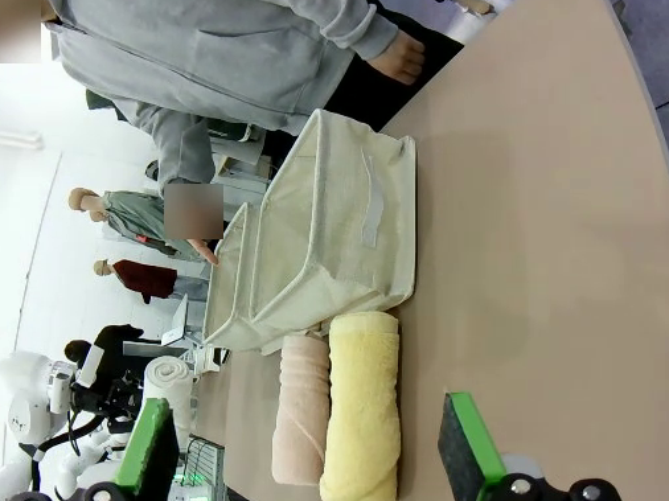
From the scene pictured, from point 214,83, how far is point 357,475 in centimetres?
59.5

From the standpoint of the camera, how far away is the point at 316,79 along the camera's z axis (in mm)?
746

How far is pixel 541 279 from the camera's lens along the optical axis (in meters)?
0.364

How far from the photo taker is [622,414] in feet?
0.869

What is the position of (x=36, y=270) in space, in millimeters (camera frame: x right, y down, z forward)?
(-3128, 165, 4387)

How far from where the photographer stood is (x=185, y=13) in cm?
60.7

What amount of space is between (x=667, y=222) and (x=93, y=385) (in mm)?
832

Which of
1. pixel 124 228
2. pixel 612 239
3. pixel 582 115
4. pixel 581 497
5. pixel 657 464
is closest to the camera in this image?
pixel 581 497

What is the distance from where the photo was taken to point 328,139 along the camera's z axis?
54.4cm

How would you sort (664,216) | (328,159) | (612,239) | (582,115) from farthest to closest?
(328,159) > (582,115) > (612,239) > (664,216)

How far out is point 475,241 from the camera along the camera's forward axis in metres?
0.455

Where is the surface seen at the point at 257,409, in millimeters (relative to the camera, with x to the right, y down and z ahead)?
(-168, 344, 998)

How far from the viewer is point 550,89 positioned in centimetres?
39.1

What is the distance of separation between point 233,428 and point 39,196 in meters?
4.851

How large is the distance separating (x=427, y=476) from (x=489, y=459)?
37.6 cm

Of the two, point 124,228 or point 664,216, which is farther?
point 124,228

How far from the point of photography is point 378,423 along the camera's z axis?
0.474 meters

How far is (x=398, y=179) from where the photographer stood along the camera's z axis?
583 millimetres

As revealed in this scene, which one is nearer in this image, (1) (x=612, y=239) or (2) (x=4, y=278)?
(1) (x=612, y=239)

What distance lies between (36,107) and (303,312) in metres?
5.249

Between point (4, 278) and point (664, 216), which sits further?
point (4, 278)

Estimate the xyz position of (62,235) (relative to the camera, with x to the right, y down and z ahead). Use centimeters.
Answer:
(-296.6, -19.8, 469.5)

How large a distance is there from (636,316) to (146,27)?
0.691 metres
